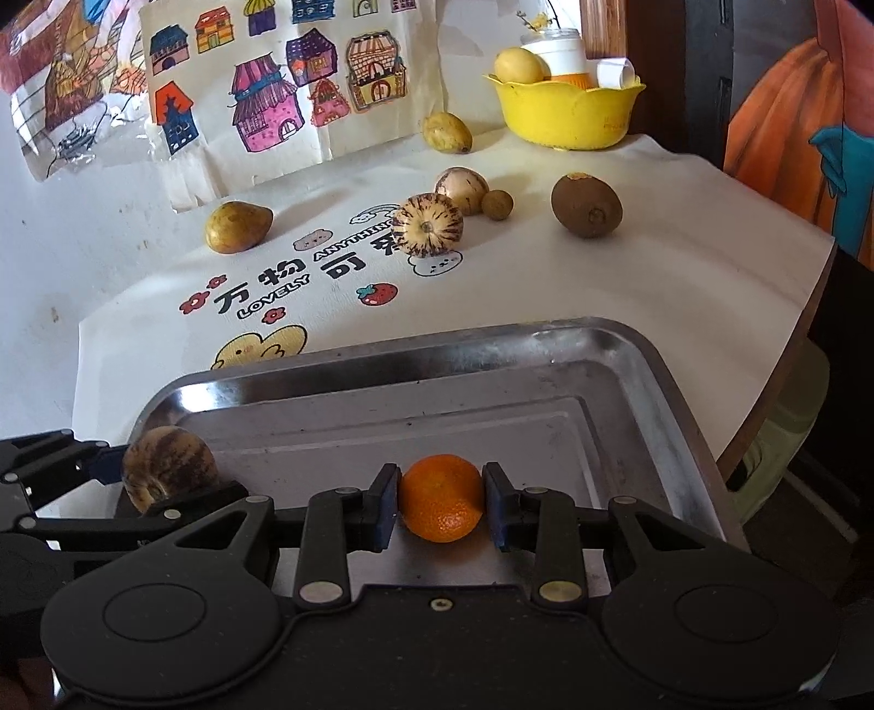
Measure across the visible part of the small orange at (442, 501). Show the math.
Real size ~ 3.1 cm
Endpoints: (440, 454), (444, 543)
Size in pixels = sqrt((444 - 440)**2 + (543 - 454)**2) = 89 px
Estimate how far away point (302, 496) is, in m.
0.181
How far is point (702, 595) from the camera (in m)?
0.049
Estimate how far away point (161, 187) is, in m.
0.339
